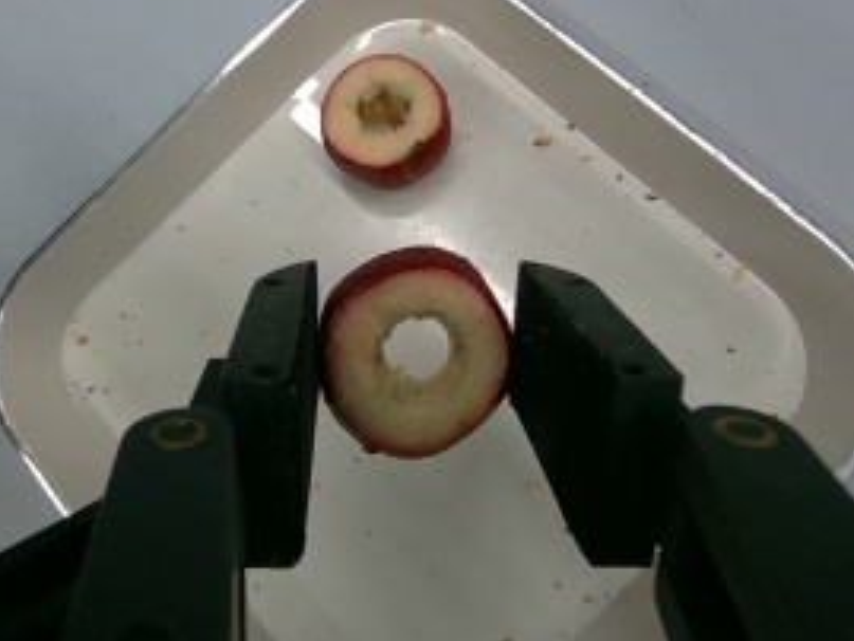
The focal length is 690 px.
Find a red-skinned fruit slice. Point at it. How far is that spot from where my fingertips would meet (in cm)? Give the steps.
Where the fingertips would meet: at (412, 312), depth ≈ 11.2 cm
Red-skinned fruit slice: at (407, 417), depth ≈ 8.3 cm
Forward = object depth - fingertip depth = 8.3 - 11.2 = -2.9 cm
Right of the fingertips ≈ -0.3 cm
Down from the fingertips ≈ 1.1 cm
Total distance = √(forward² + right² + down²) = √((-2.9)² + (-0.3)² + 1.1²) = 3.1 cm
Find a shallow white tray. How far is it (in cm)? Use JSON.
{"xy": [579, 185], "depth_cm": 15.8}
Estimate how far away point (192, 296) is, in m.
0.17
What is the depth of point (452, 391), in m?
0.08
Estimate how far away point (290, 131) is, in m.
0.17
